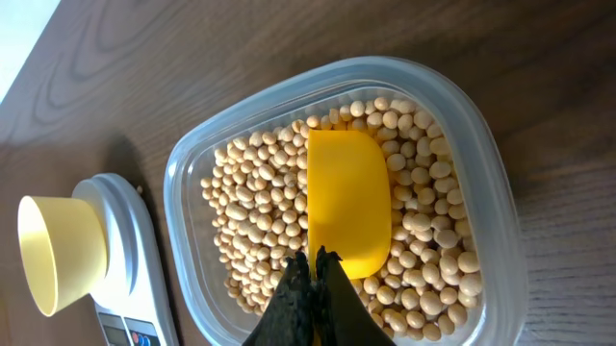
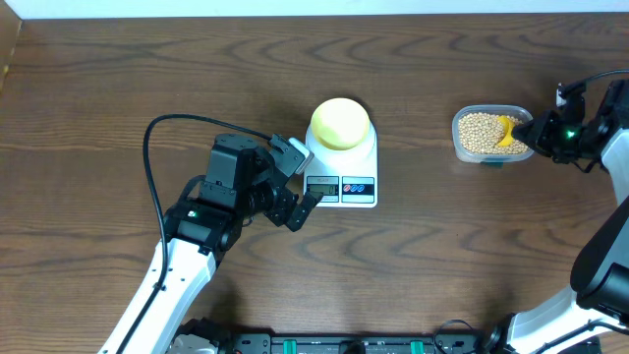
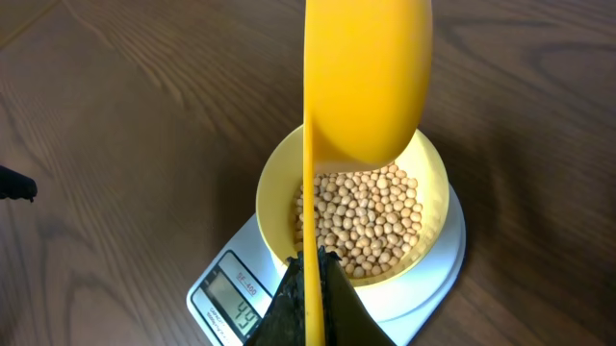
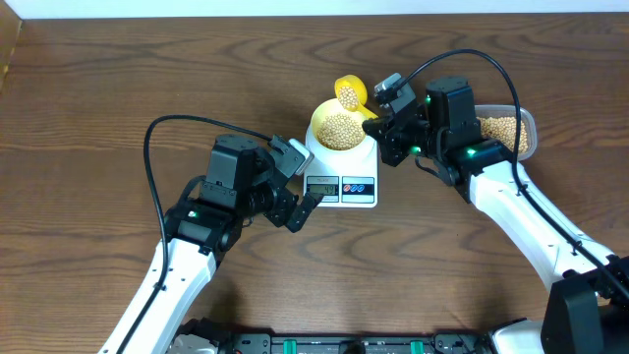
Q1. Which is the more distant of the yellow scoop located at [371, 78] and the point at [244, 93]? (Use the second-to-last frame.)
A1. point at [244, 93]

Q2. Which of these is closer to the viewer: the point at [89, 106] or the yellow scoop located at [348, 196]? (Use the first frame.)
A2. yellow scoop located at [348, 196]

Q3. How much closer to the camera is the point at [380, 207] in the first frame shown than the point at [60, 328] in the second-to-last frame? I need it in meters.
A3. 0.193

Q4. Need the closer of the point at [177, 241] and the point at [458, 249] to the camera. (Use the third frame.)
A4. point at [458, 249]

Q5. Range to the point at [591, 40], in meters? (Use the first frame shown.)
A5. 0.122

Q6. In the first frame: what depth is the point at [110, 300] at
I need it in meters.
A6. 0.332

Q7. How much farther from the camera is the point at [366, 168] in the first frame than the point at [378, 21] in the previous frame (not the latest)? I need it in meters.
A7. 0.020

